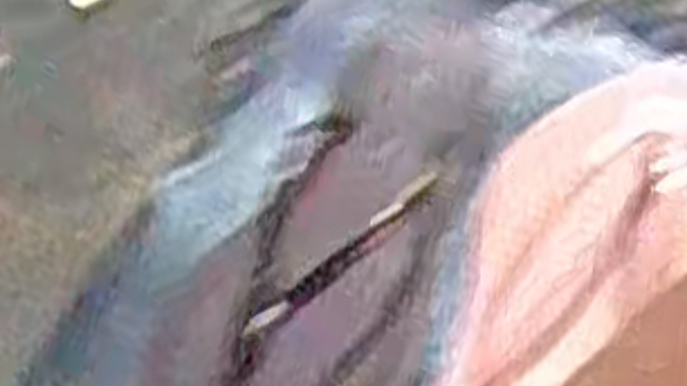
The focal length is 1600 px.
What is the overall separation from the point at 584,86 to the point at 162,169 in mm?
167

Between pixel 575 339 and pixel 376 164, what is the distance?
10.0 centimetres

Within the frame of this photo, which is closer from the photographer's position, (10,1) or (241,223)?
(241,223)

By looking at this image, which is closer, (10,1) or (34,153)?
(34,153)

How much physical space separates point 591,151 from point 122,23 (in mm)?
207

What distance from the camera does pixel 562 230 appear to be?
558 mm

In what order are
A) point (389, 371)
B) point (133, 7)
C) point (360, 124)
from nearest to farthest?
point (389, 371) → point (360, 124) → point (133, 7)

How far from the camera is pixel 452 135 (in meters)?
0.60

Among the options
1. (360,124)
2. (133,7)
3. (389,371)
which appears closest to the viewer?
(389,371)

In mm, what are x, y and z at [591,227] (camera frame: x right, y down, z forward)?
(87, 12, 554)

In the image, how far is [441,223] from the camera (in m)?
0.56

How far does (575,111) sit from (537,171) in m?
0.04

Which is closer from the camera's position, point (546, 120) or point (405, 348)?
point (405, 348)

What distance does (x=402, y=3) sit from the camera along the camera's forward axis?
2.126ft

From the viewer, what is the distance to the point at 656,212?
553mm

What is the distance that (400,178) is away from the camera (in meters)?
0.58

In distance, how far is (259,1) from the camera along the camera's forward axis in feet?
2.15

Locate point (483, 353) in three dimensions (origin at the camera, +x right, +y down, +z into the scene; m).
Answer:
(0.047, 0.053, 0.529)

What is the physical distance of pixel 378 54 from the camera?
0.62 metres

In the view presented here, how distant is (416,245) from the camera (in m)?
0.56

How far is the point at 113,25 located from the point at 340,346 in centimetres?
20.7

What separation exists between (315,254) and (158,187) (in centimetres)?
7.0

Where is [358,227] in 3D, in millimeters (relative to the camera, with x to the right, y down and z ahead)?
(5, 12, 556)
